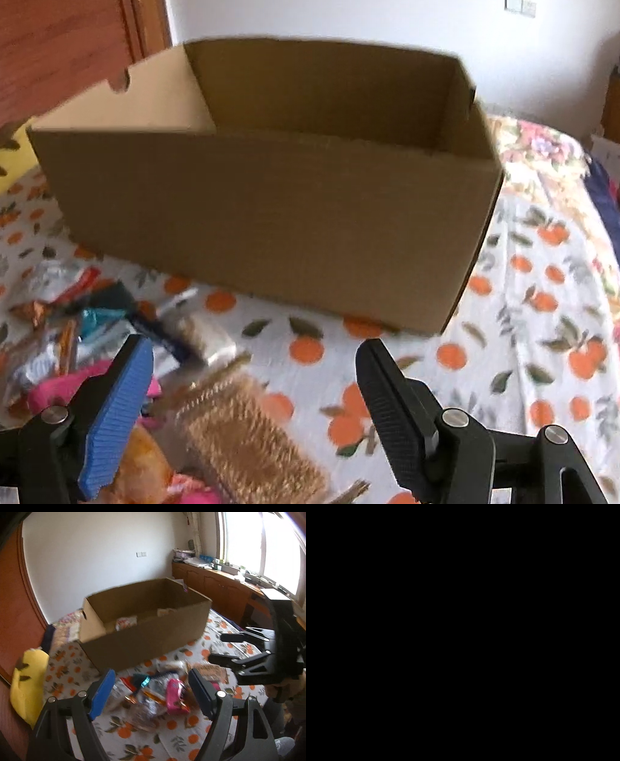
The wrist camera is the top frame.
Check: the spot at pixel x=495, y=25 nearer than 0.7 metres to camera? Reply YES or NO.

NO

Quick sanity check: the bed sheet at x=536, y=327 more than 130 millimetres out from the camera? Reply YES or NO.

YES

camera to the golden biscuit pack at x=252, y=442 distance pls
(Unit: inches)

Close to 6.3 inches.

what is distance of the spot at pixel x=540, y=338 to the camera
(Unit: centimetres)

The depth is 22.4 centimetres.

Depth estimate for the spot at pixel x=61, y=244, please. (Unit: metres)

Looks like 0.293 metres.

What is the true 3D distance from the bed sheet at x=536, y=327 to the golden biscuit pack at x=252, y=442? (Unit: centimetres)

Around 20.6 centimetres.

